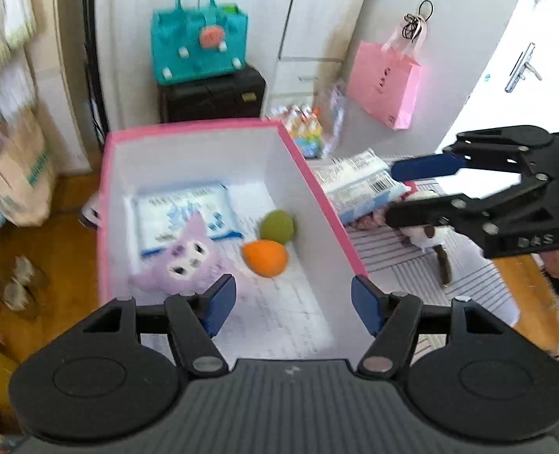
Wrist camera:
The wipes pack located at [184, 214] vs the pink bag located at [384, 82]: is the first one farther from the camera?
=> no
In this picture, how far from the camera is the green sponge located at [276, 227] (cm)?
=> The green sponge located at [276, 227] sits about 32.7 centimetres away.
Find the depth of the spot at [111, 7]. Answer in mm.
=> It's roughly 589 millimetres from the lens.
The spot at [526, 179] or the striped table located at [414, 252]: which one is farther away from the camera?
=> The farther one is the striped table located at [414, 252].
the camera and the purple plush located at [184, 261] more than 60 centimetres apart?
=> no
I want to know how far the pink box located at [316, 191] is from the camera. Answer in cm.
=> It's 28.3 centimetres away.
